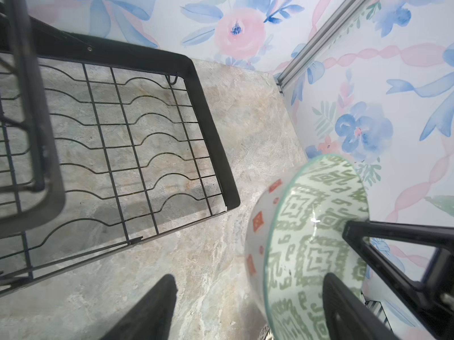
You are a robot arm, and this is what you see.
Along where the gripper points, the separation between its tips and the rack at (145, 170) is 8.5 inches.
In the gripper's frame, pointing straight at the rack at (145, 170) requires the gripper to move down.
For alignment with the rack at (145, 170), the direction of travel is left.
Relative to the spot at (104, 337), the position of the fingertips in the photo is higher.
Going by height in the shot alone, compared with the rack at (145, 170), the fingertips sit lower.
